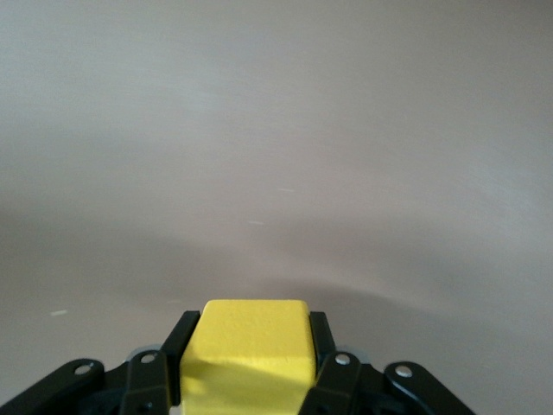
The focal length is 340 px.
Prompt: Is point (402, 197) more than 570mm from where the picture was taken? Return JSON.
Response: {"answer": false}

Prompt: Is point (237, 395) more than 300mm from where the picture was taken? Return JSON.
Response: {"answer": false}

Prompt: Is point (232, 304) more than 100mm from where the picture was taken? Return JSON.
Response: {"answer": true}

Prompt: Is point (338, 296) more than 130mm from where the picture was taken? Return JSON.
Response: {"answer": true}

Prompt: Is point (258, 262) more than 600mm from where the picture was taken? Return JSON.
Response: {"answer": false}

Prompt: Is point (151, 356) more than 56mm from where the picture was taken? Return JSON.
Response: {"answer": true}

